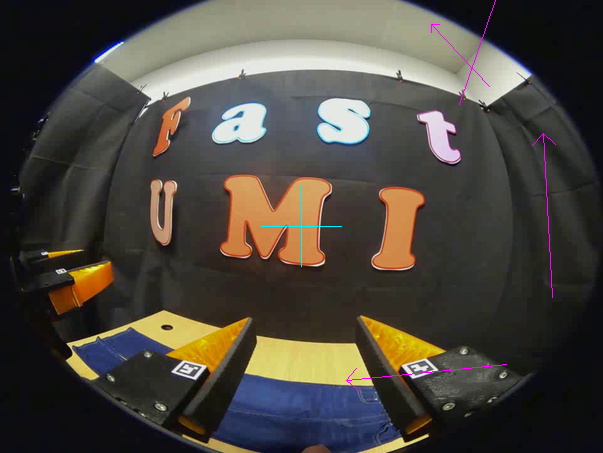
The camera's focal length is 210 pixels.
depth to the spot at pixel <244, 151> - 65.9 cm.
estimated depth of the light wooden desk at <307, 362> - 54.3 cm.
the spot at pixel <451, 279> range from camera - 60.2 cm.
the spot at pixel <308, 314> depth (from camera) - 67.2 cm.
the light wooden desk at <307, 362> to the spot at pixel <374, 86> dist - 121.3 cm.
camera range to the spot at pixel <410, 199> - 60.3 cm.
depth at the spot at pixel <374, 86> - 59.2 cm.
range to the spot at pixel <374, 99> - 59.7 cm.
